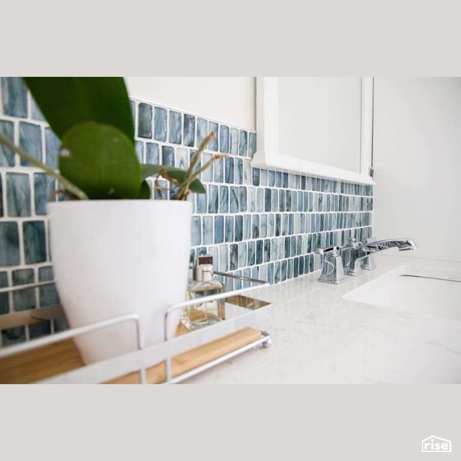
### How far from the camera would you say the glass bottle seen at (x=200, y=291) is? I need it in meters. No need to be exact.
0.53 m

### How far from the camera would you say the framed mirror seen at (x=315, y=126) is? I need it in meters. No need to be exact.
0.92 m

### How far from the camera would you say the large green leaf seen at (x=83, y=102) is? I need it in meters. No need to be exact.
0.39 m

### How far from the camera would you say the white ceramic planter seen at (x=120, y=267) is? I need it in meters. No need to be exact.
0.39 m

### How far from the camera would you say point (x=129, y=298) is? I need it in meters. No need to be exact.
0.39 m

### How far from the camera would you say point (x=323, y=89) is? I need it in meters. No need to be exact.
0.94 m

